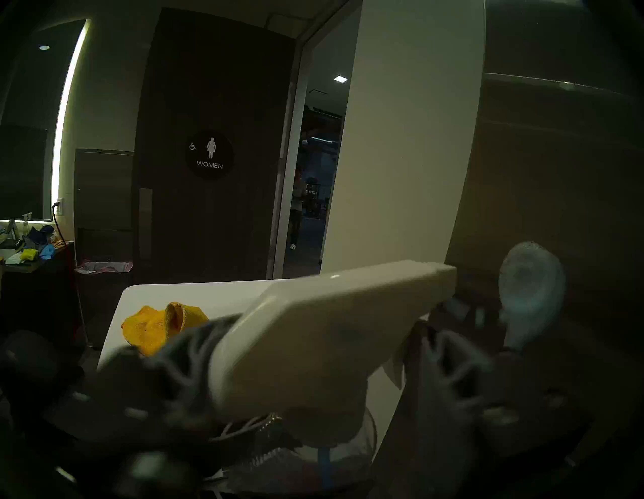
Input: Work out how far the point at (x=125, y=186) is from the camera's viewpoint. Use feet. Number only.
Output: 4.8
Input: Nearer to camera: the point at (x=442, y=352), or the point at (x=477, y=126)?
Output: point at (x=442, y=352)
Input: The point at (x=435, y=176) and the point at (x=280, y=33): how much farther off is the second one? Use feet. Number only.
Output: 4.0
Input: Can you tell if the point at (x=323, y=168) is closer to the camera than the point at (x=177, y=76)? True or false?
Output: false
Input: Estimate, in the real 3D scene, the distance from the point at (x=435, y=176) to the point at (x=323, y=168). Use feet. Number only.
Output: 15.0
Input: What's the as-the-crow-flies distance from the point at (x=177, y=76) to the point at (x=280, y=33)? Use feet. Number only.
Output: 2.5
